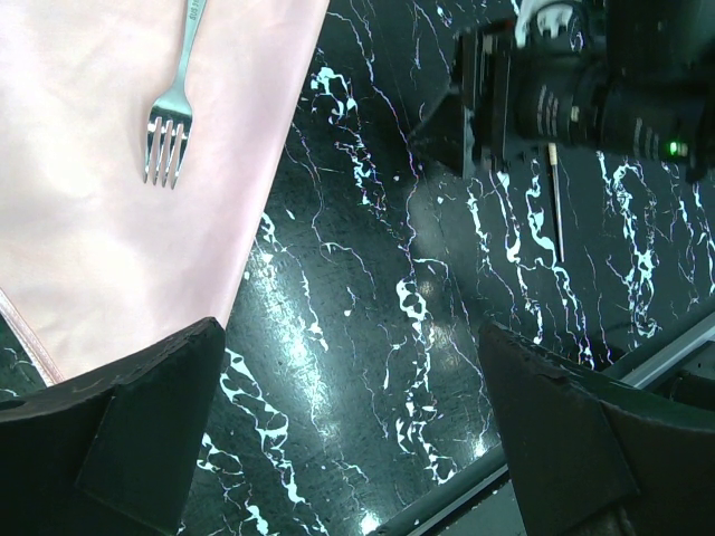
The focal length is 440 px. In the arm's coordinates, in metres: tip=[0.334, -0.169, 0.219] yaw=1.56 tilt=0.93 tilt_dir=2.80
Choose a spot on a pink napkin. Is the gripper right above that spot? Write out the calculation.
Pink napkin: pixel (115, 261)
Spot straight below the gripper: (246, 294)
Gap right in the image ≈ -0.090 m
Gap up in the image ≈ 0.023 m
Image right, in the arm's axes = (cos(yaw), sin(yaw)) = (cos(1.56), sin(1.56)) = (0.011, 1.000)
Image up, in the arm's axes = (-sin(yaw), cos(yaw)) = (-1.000, 0.011)
Move = gap right × image right + gap up × image up = -0.090 × (0.011, 1.000) + 0.023 × (-1.000, 0.011) = (-0.024, -0.090) m
New position = tip + move = (0.334, -0.169) + (-0.024, -0.090) = (0.310, -0.259) m
Distance to move = √((-0.024)² + (-0.090)²) = 0.093 m
Lined up (within 0.02 m)? 0.093 ≥ 0.02, so no
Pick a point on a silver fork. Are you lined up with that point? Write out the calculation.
Silver fork: pixel (170, 116)
Spot straight below the gripper: (246, 294)
Gap right in the image ≈ -0.057 m
Gap up in the image ≈ 0.124 m
Image right, in the arm's axes = (cos(yaw), sin(yaw)) = (cos(1.56), sin(1.56)) = (0.011, 1.000)
Image up, in the arm's axes = (-sin(yaw), cos(yaw)) = (-1.000, 0.011)
Move = gap right × image right + gap up × image up = -0.057 × (0.011, 1.000) + 0.124 × (-1.000, 0.011) = (-0.125, -0.056) m
New position = tip + move = (0.334, -0.169) + (-0.125, -0.056) = (0.209, -0.225) m
Distance to move = √((-0.125)² + (-0.056)²) = 0.137 m
Lined up (within 0.02 m)? 0.137 ≥ 0.02, so no
